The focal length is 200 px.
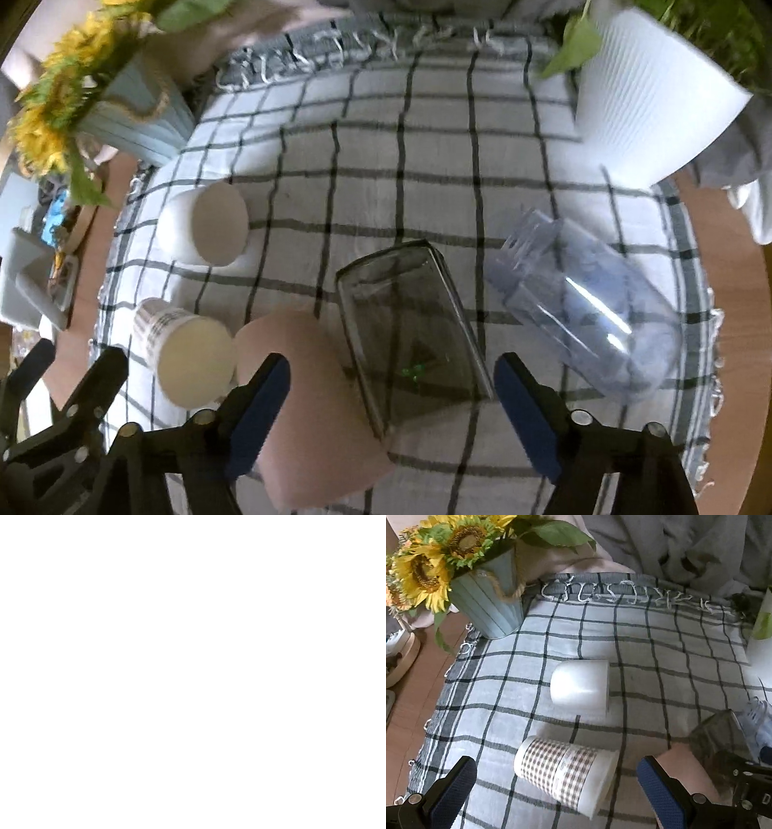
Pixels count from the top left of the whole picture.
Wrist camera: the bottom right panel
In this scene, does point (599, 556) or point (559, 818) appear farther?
point (599, 556)

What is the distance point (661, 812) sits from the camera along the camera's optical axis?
0.225 feet

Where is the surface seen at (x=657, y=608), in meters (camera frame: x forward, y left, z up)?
(0.372, -0.162, 0.135)

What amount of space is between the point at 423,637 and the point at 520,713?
0.428 m

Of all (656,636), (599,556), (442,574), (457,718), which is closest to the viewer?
(442,574)

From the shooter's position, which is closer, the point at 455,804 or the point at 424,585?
the point at 455,804

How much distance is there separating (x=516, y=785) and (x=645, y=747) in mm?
165

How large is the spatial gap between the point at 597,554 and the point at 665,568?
150 mm

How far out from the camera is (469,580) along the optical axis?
0.740ft

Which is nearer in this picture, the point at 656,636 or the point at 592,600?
the point at 656,636

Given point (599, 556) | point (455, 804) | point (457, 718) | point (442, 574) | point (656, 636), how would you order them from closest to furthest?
point (455, 804) → point (442, 574) → point (457, 718) → point (656, 636) → point (599, 556)

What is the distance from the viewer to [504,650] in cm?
33.4

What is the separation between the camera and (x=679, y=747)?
0.545 feet

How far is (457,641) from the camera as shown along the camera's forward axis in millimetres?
384

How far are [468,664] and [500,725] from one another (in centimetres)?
15.3

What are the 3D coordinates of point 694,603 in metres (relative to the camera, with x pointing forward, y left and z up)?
(0.361, -0.255, 0.158)

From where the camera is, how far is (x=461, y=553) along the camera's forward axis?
15.9cm

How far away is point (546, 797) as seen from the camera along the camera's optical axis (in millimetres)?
189

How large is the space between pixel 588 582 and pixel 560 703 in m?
0.283

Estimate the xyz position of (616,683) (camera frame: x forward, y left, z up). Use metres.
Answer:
(0.274, -0.053, -0.016)

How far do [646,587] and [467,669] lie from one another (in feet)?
1.268

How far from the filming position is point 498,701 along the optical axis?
0.270 metres

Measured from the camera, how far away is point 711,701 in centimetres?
24.7
